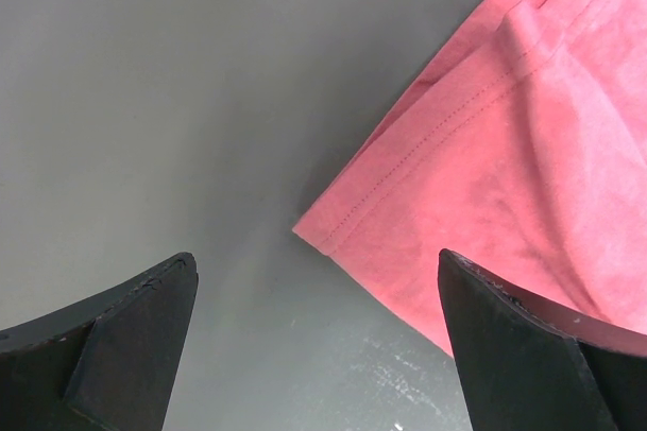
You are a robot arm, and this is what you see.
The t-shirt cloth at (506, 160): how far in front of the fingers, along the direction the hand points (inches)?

1.8 in

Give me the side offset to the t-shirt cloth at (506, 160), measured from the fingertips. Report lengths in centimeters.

right: 7.9 cm

